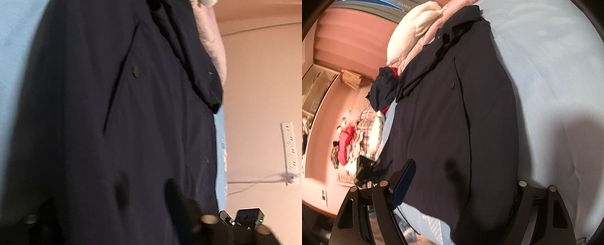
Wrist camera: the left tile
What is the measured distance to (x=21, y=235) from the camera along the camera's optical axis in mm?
54

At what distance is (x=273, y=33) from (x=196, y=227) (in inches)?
68.48

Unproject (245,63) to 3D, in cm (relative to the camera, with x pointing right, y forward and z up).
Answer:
(74.3, 132.1, 45.7)

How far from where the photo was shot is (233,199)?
110.7 cm

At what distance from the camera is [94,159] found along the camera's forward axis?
0.260 ft

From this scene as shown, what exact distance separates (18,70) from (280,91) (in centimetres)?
147.2

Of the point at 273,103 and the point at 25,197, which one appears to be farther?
the point at 273,103

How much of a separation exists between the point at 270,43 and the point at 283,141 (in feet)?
2.540

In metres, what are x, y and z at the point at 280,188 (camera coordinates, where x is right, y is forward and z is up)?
(0.840, 0.962, -0.390)

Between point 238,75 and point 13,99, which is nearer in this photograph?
point 13,99

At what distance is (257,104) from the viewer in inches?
47.71

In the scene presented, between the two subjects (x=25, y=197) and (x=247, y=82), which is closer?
(x=25, y=197)

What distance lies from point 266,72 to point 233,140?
1.924 feet

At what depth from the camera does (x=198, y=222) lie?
0.260ft

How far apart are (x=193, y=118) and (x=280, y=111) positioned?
1.125 metres

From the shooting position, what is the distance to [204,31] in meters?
0.690

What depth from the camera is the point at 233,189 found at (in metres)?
1.126

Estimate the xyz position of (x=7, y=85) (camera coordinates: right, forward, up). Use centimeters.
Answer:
(-7.9, 8.4, 2.2)

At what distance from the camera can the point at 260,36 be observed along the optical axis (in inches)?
51.03

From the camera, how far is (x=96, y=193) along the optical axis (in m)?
0.072

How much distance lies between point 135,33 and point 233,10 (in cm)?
142.3
